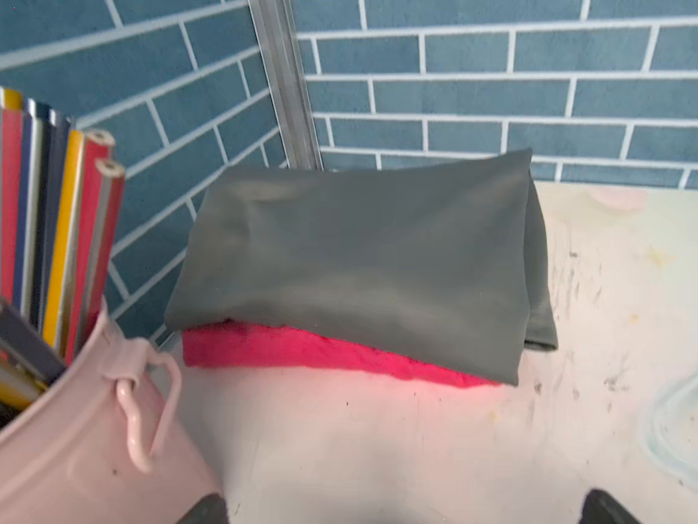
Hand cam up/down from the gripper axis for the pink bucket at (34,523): down
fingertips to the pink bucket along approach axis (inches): 0.6
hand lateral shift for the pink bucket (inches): left: 4.2
